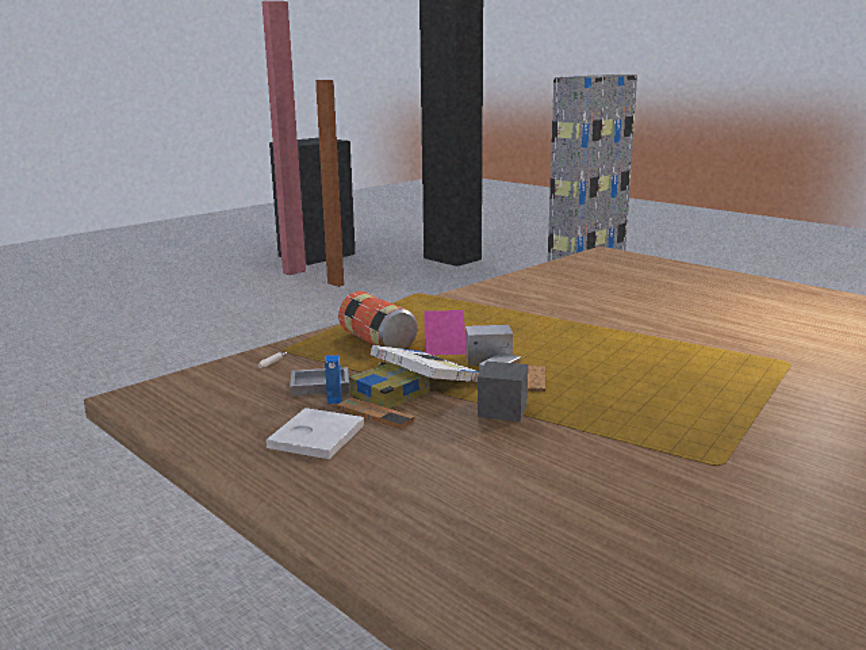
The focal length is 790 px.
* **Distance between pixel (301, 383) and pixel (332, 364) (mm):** 86 millimetres
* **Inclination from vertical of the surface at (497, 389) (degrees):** 0 degrees
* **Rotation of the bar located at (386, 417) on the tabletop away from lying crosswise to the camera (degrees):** 35 degrees
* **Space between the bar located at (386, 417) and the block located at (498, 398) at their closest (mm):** 74 millimetres
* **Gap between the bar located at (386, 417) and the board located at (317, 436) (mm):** 15 millimetres
